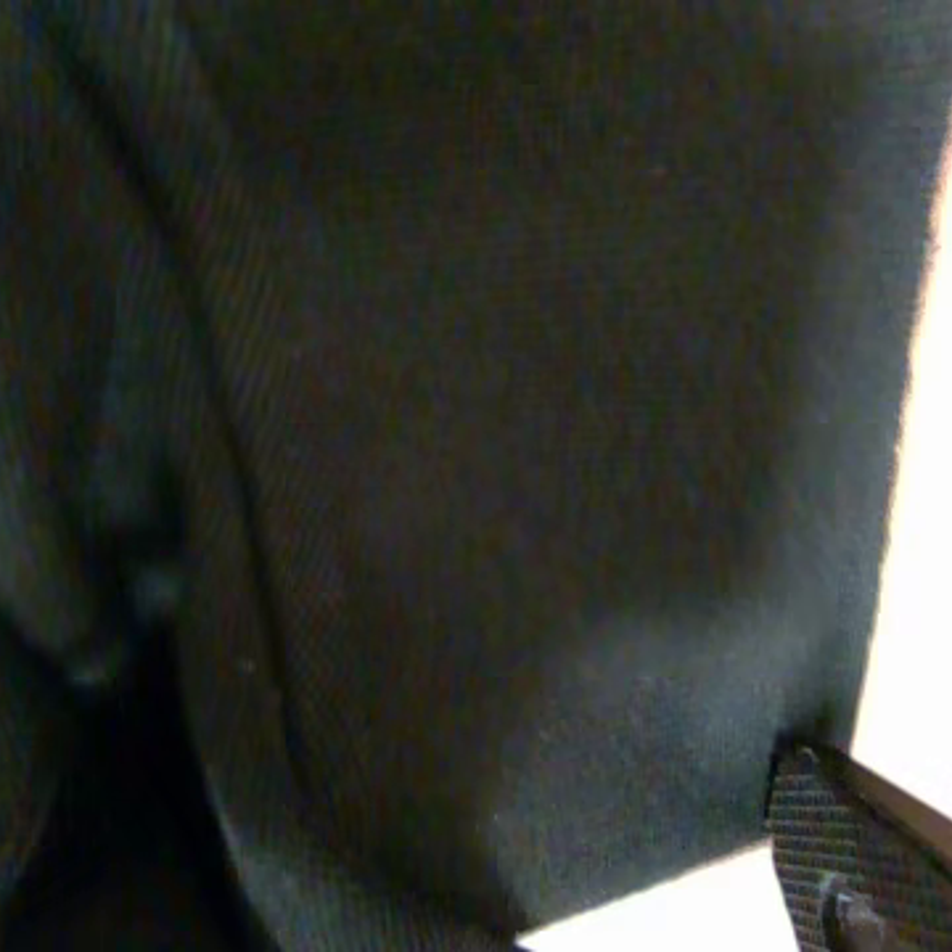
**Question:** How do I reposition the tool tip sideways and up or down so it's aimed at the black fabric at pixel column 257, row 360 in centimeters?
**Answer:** Left by 1.6 centimeters / up by 4.9 centimeters.

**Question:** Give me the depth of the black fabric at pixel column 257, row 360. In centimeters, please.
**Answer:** 7.5 centimeters.

